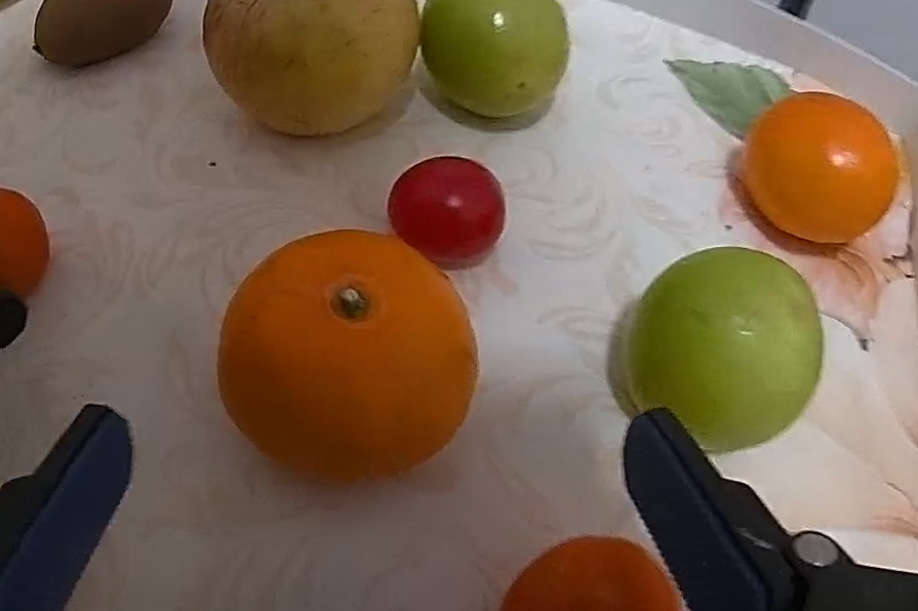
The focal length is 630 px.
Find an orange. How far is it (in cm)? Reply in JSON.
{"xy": [346, 344], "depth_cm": 11.4}
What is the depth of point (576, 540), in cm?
10.9
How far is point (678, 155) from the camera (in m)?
0.21
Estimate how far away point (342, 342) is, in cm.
11.4
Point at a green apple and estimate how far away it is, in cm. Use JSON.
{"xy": [493, 30], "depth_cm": 19.0}
